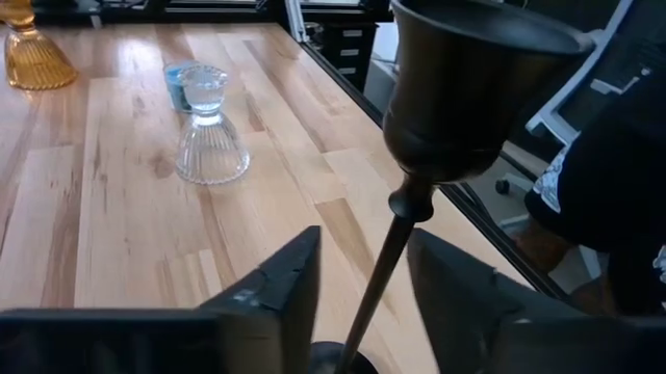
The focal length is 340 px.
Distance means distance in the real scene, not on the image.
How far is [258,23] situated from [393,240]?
0.71 metres

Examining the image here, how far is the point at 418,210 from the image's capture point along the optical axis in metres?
0.08

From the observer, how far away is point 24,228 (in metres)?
0.26

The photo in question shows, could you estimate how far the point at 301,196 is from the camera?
0.33m

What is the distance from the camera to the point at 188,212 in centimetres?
29.4

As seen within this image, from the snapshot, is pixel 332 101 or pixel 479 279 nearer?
pixel 479 279

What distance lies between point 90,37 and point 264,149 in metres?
0.38

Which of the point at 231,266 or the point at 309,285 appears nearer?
the point at 309,285

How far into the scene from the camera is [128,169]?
318mm

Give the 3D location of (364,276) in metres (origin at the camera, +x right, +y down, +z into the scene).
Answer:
(0.024, 0.072, 0.280)

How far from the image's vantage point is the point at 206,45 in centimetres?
56.2

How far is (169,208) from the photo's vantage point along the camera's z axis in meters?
0.29

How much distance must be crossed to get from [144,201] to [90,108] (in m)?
0.17

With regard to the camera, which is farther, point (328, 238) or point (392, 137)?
point (328, 238)

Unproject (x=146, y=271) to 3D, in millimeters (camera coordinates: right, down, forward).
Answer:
(-140, 60, 247)

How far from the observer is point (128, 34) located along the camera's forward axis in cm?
54.3

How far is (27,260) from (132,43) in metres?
0.41
